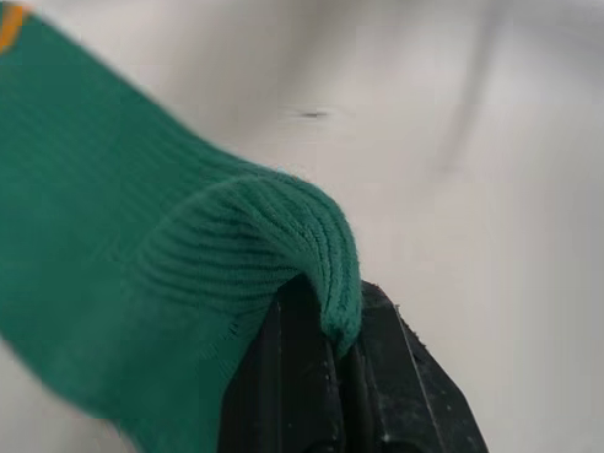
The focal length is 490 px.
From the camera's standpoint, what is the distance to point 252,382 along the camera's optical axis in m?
0.063

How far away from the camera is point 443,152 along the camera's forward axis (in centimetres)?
21.7

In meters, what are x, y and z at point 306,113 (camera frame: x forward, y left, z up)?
(0.210, -0.002, 0.049)

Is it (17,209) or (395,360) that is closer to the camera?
(395,360)

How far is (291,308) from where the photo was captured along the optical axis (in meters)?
0.072

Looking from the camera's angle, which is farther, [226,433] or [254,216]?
[254,216]

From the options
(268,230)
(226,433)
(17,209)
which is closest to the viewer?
(226,433)

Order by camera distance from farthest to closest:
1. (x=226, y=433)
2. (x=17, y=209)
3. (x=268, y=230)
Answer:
(x=17, y=209) > (x=268, y=230) > (x=226, y=433)

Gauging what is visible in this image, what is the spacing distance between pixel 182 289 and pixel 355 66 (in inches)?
6.40

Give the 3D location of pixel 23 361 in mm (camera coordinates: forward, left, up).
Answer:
(113, 68, -33)

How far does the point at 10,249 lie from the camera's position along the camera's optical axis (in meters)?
0.124

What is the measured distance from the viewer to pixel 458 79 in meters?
0.243

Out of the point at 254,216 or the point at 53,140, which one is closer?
the point at 254,216

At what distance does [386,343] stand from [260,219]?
0.034 m

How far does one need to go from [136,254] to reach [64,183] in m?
0.036

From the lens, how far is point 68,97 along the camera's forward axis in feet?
0.469

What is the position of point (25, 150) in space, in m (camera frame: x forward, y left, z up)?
(0.136, 0.080, 0.022)

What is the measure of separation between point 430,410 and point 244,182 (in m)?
0.057

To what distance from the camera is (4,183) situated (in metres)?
0.131

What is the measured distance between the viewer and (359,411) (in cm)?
6.2

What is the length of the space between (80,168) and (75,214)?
0.046ft

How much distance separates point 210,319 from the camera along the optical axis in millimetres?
103
